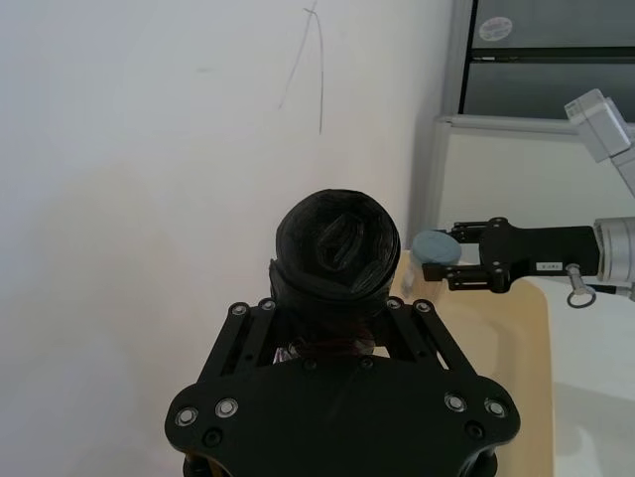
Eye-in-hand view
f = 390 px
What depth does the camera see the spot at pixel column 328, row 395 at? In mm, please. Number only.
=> 119
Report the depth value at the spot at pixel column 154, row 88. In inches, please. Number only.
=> 8.5
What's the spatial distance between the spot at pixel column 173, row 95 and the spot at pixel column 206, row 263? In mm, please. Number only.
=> 119
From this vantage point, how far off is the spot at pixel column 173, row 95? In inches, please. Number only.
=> 9.0
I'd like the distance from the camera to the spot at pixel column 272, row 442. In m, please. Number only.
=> 0.105
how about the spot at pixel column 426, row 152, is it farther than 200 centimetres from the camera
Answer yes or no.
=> No.
